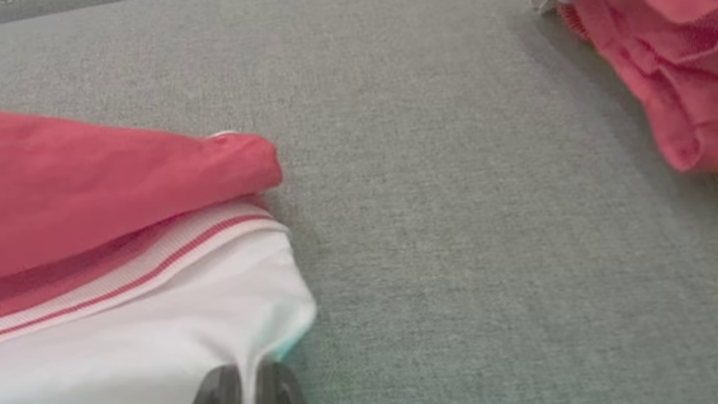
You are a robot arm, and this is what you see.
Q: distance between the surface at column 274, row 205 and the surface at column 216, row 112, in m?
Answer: Around 0.060m, point to point.
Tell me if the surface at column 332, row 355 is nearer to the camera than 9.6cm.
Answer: no
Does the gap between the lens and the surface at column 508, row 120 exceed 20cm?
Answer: yes
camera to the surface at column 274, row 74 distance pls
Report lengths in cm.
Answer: Close to 26.5cm.
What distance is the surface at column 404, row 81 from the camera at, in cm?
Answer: 26.0cm.
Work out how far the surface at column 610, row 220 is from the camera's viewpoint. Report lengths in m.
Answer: The surface at column 610, row 220 sits about 0.202m away.
